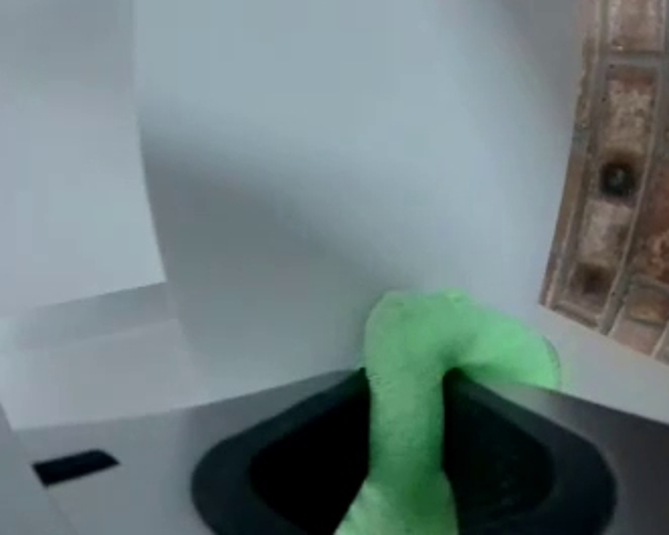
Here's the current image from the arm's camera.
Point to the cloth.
(407, 431)
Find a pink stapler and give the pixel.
No pink stapler in view, so I can't say.
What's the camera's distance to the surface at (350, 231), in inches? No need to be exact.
roughly 4 inches
